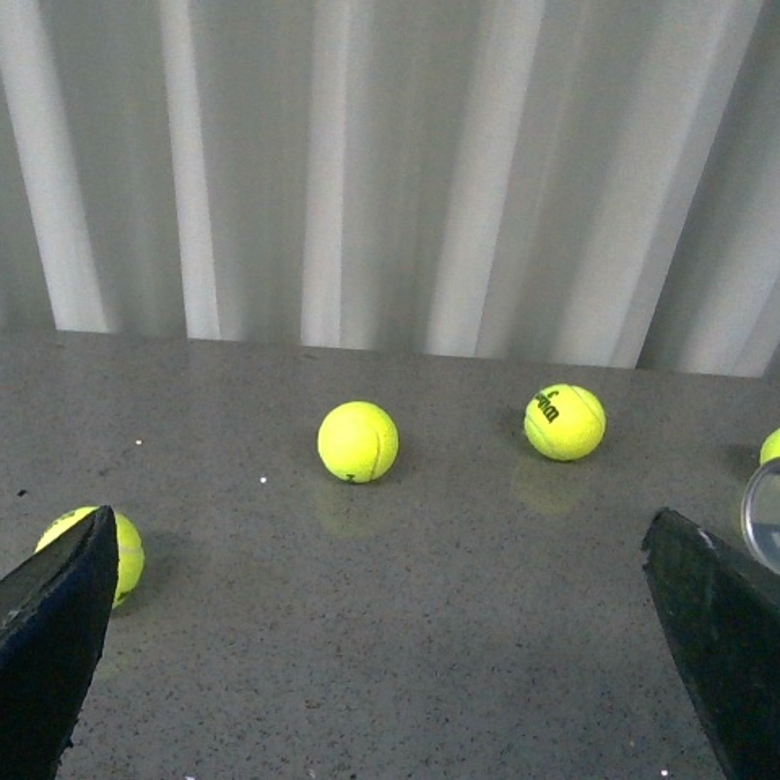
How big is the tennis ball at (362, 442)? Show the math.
Real size ≈ 6.6 cm
Endpoints: (317, 442), (397, 442)
Apparent size = 397 − 317 = 80 px
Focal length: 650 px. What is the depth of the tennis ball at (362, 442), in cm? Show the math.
Depth = focal length × real size ÷ apparent size = 650 × 6.6 ÷ 80 = 53.6 cm
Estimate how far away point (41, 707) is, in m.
0.078
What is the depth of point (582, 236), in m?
0.699
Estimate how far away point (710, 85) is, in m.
0.589
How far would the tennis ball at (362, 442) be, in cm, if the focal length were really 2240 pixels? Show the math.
Depth = focal length × real size ÷ apparent size = 2240 × 6.6 ÷ 80 = 184.8 cm
